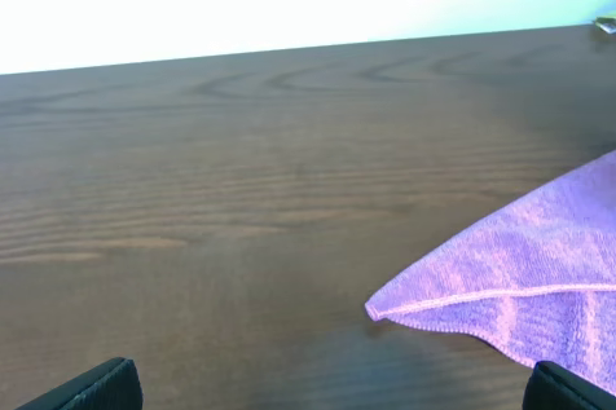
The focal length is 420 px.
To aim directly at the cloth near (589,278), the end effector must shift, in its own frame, down.
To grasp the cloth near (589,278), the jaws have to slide right.
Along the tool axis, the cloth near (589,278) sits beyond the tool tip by 17 cm.
